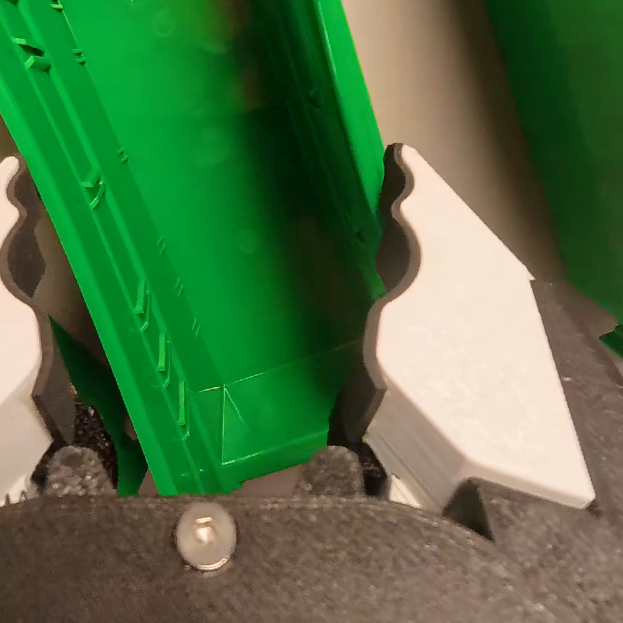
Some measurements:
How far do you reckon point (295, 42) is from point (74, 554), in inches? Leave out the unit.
5.5
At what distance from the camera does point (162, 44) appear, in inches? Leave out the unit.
6.8
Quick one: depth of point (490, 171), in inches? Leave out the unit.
10.9
